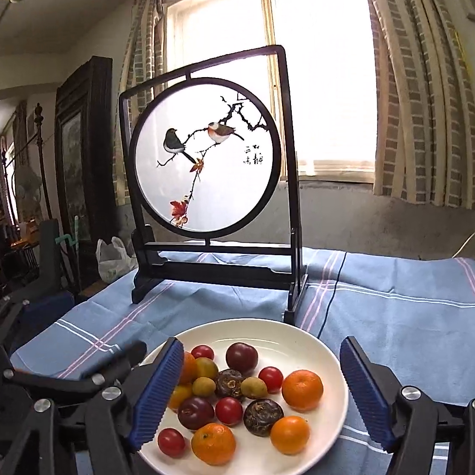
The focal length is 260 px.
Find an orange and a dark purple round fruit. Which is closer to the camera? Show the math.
Orange: at (212, 443), depth ≈ 20.1 cm
Dark purple round fruit: at (240, 356), depth ≈ 30.7 cm
Comparison: 20.1 < 30.7
Closer: orange
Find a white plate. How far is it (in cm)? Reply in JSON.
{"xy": [257, 467], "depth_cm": 20.0}
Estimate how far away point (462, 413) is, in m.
0.067
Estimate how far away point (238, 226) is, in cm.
45.8
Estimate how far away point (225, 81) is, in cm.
34.6
